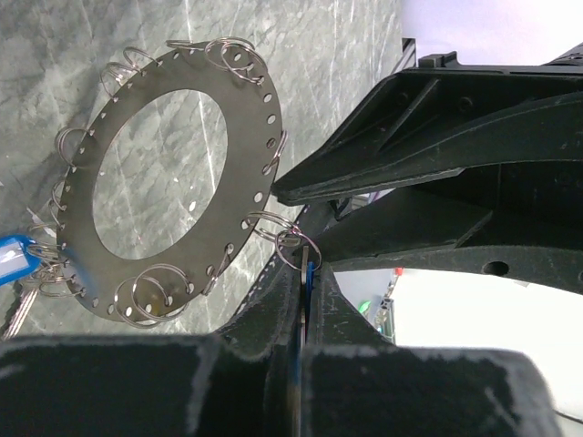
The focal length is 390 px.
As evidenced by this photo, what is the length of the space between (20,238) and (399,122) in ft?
0.649

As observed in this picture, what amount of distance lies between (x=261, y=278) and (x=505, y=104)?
33.2cm

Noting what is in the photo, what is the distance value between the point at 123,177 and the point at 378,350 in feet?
0.845

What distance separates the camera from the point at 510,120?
118 millimetres

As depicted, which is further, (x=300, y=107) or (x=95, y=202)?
(x=300, y=107)

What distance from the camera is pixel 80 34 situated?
22.0cm

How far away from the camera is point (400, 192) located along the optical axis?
0.185 meters

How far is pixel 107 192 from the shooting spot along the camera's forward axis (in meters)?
0.254

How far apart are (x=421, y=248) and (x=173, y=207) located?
208 mm

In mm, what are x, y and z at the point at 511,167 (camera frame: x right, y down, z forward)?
(87, -20, 148)

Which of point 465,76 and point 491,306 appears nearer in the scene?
point 465,76

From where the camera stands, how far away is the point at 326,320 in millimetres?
87

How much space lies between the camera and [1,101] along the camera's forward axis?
0.646 ft

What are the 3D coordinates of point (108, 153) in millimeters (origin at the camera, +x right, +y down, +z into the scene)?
(-110, -39, 249)

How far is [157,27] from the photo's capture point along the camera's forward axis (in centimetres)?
25.7

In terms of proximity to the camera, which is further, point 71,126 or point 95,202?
point 95,202

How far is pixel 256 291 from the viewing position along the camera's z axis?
1.402 ft

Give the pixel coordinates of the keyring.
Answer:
(248,137)
